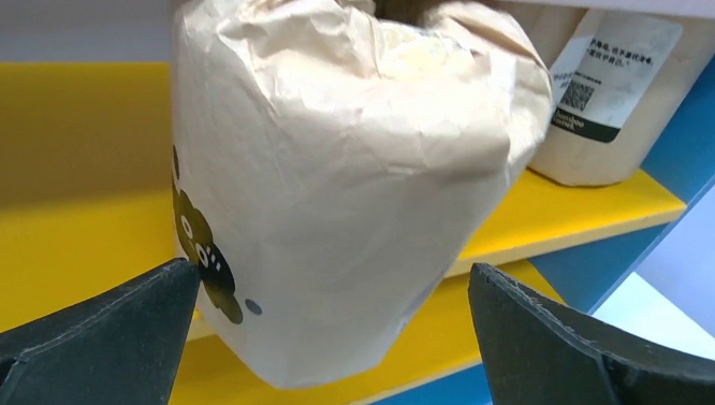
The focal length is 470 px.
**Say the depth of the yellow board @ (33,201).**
7.5 inches

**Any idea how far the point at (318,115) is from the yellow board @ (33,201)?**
6.6 inches

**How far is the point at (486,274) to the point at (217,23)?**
3.7 inches

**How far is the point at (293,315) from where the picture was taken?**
5.0 inches

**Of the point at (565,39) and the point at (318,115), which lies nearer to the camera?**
The point at (318,115)

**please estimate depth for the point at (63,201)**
7.7 inches

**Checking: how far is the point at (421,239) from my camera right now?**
4.3 inches

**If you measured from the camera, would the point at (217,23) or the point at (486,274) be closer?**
The point at (217,23)

